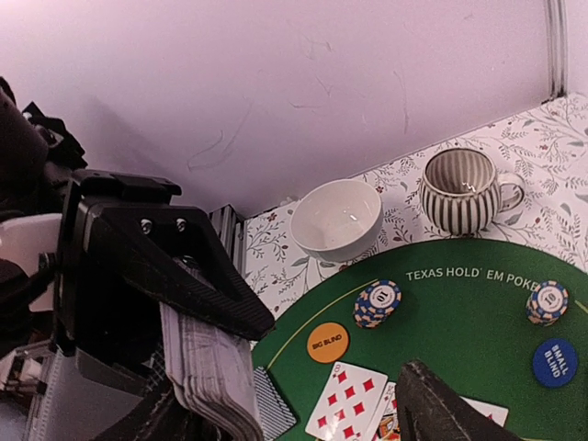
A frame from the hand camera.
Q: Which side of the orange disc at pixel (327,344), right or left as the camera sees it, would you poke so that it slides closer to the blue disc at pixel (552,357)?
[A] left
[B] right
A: A
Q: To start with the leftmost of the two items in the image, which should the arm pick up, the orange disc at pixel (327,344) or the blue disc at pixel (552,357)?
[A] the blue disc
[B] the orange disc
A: B
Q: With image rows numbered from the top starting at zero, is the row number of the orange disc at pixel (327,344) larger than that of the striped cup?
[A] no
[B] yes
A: B
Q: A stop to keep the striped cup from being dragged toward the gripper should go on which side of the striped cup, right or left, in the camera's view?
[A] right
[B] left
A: B
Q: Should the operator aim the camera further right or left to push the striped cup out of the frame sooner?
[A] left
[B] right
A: A
